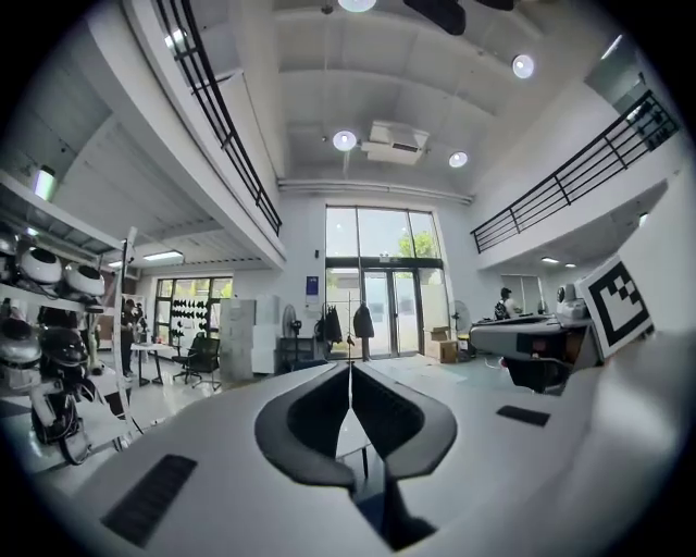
Prompt: Looking at this photo, what's the depth of point (x=396, y=250)? Use metres. Round it.
Response: 4.7

Prompt: What depth would a depth sensor at the camera report for point (x=223, y=368)? Use metres. Round it.
Response: 2.9

Prompt: which is nearer, point (x=409, y=181) or point (x=252, y=321)
Response: point (x=252, y=321)

